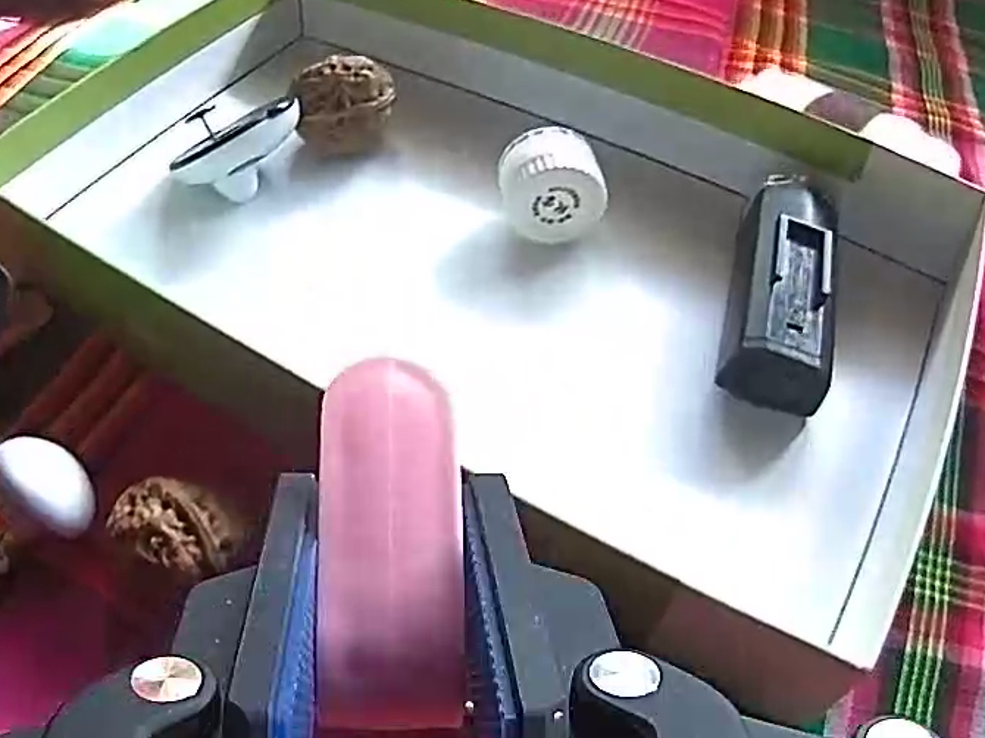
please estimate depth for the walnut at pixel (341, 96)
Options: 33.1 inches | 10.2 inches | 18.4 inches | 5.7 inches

10.2 inches

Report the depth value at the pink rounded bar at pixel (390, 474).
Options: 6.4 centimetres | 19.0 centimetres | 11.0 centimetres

11.0 centimetres

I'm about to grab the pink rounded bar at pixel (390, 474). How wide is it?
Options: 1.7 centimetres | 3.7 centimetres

1.7 centimetres

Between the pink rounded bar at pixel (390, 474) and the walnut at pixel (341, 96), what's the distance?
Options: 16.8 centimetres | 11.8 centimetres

16.8 centimetres

